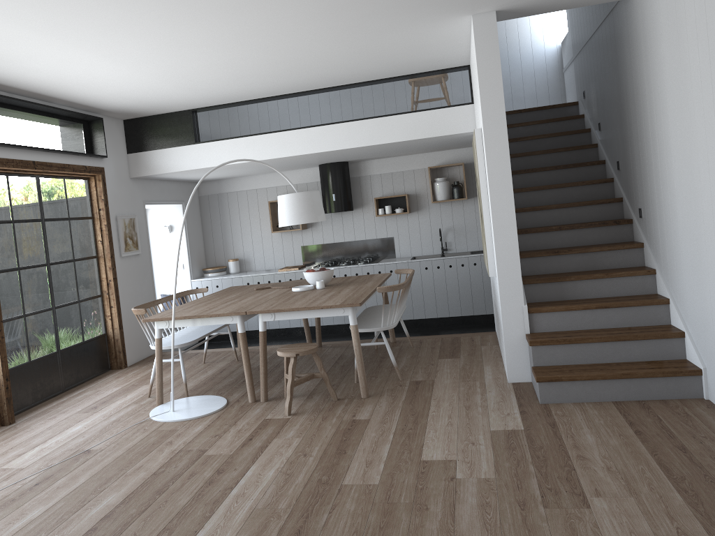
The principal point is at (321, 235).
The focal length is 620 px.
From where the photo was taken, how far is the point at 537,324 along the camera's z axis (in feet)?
15.5

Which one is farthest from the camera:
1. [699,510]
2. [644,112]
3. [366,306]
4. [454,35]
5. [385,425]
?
[366,306]

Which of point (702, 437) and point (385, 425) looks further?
point (385, 425)

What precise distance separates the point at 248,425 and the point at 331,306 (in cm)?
107

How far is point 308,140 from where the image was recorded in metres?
6.86

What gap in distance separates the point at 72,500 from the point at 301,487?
1311 mm

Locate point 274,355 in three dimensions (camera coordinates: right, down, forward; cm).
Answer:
(-51, 131, 669)

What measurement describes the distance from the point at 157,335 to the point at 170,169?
263 centimetres

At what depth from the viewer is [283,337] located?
8.41m

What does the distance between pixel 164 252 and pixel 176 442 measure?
15.9 ft

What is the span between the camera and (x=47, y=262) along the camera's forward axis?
19.7 feet

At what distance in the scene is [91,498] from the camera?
11.4 ft

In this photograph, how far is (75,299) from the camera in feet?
20.9

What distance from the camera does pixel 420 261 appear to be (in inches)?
314

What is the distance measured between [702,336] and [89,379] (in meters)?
5.55

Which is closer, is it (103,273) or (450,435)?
(450,435)

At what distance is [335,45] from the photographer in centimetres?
514

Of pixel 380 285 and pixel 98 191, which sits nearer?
pixel 380 285

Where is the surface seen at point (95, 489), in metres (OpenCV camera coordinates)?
(-1.32, 1.49, 3.61)

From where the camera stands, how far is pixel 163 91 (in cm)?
612

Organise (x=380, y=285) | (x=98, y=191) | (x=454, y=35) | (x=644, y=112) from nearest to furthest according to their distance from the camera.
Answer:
(x=644, y=112), (x=454, y=35), (x=380, y=285), (x=98, y=191)

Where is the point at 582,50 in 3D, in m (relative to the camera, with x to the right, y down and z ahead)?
(2.83, -2.01, 6.71)

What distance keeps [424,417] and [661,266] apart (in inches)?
85.5
